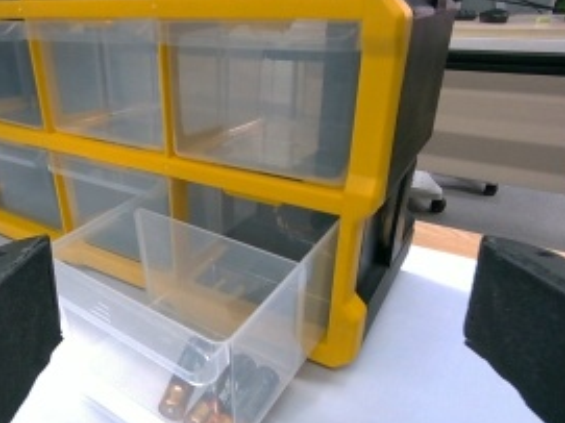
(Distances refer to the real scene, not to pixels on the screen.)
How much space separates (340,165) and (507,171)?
124.2 centimetres

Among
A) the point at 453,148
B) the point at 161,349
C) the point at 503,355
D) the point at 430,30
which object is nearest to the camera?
the point at 503,355

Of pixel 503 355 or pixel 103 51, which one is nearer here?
pixel 503 355

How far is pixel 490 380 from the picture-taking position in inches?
11.26

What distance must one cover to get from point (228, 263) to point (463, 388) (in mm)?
159

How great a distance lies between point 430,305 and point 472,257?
11.2 centimetres

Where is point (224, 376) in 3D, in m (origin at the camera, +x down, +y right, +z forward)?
(0.066, -0.023, 0.177)

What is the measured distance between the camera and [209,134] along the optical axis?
269mm

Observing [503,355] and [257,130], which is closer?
[503,355]

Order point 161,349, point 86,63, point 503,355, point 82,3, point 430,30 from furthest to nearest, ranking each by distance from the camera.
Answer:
point 86,63 → point 82,3 → point 430,30 → point 161,349 → point 503,355

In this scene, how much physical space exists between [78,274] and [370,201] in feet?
0.466

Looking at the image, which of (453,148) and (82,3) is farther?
(453,148)

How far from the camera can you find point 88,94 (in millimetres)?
304

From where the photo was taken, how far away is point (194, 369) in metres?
0.163

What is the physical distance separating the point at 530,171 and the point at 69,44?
1291 mm

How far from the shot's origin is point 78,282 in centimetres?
19.1

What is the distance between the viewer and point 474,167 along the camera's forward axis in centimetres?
137.0

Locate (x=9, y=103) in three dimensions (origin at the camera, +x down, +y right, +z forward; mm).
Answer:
(-89, -222, 344)

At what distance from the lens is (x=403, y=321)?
13.12 inches

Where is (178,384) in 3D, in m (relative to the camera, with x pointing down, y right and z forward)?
(0.077, -0.046, 0.195)

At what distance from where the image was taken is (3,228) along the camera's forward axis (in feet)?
1.309

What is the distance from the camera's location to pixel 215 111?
26.2cm
